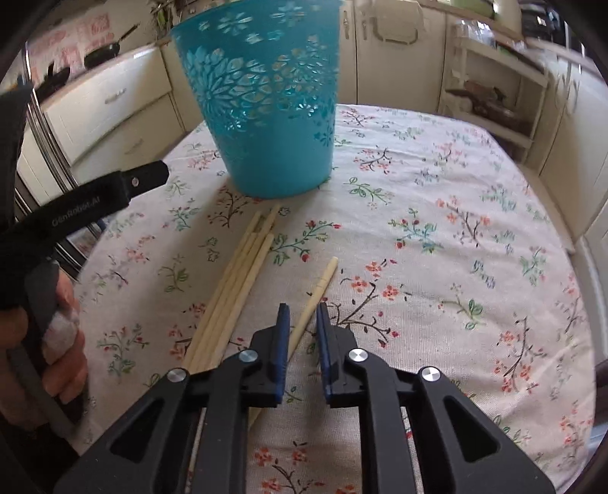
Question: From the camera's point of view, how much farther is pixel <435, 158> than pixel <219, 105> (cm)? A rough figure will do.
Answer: 9 cm.

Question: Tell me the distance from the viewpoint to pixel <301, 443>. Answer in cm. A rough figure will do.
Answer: 9 cm.

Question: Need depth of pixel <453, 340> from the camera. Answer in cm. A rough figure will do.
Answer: 11 cm.

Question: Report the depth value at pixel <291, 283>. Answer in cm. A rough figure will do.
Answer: 14 cm.

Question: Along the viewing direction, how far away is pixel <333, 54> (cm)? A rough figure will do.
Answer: 11 cm.

